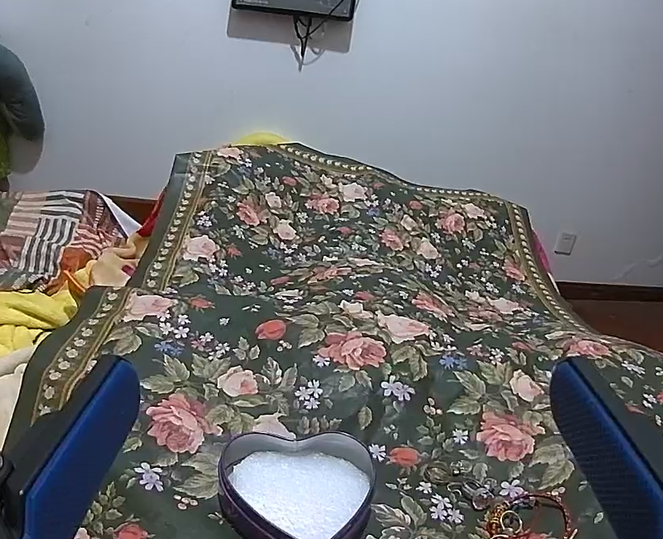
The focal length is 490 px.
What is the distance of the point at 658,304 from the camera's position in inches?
81.30

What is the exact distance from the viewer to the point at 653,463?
2.76 inches

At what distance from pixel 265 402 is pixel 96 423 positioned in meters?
0.297

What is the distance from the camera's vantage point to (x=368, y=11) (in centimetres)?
146.9

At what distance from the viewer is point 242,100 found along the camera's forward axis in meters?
1.584

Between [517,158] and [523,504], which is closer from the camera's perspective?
[523,504]

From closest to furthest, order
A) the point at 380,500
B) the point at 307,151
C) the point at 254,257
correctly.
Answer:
the point at 380,500 → the point at 254,257 → the point at 307,151

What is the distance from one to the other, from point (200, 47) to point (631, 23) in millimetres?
1658

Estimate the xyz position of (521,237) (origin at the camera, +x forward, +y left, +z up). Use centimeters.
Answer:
(99.1, -40.5, 6.4)

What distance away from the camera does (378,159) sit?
5.594 feet

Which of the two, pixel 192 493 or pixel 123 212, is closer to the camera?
pixel 192 493

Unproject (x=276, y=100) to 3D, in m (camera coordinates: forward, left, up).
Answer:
(1.590, 0.188, 0.572)

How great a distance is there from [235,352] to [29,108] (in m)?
1.519

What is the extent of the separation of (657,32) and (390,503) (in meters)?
2.087

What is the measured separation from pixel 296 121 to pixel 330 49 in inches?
10.81

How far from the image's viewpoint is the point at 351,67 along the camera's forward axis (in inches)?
61.15

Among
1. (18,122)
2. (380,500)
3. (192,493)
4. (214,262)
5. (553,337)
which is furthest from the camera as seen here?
(18,122)

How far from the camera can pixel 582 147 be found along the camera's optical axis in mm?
1722

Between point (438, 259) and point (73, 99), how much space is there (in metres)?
1.426

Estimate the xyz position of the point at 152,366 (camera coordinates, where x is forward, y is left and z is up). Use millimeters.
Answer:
(394, 152, -85)

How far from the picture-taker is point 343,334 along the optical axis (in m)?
0.460

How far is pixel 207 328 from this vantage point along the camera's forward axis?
1.504ft
